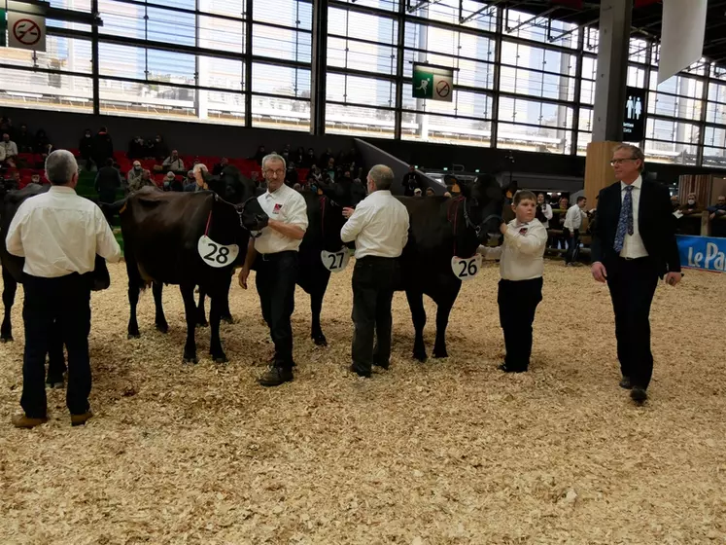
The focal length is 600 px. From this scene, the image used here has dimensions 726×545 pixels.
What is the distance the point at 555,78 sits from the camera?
27.4 meters

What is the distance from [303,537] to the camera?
8.55ft

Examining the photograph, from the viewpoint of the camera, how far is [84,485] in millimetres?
3010

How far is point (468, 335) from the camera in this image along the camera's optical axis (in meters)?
6.41

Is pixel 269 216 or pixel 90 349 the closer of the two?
pixel 269 216

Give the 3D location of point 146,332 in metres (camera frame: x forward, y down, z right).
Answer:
(5.91, 0.59, -2.14)

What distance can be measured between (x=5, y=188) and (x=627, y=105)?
743 inches

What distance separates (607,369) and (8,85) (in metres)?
18.7

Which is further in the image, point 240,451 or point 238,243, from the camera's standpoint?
point 238,243

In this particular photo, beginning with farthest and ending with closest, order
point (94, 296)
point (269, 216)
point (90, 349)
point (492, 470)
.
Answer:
point (94, 296), point (90, 349), point (269, 216), point (492, 470)

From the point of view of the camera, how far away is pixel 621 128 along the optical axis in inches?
730

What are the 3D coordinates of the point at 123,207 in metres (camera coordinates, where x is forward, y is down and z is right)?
(5.73, -0.62, -2.28)

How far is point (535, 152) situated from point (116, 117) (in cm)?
1763

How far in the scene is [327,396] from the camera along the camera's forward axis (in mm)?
4320

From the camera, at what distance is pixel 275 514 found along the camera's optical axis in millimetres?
2785

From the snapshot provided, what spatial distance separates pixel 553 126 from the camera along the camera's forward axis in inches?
1093

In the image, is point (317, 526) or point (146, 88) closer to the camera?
point (317, 526)

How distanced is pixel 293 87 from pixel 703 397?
1951 cm

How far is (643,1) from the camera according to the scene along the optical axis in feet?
61.8

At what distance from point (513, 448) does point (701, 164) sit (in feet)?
110

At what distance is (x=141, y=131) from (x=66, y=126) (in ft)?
7.13

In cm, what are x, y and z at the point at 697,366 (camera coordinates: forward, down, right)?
(543, 85, 303)

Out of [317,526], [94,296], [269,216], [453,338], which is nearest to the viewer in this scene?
[317,526]
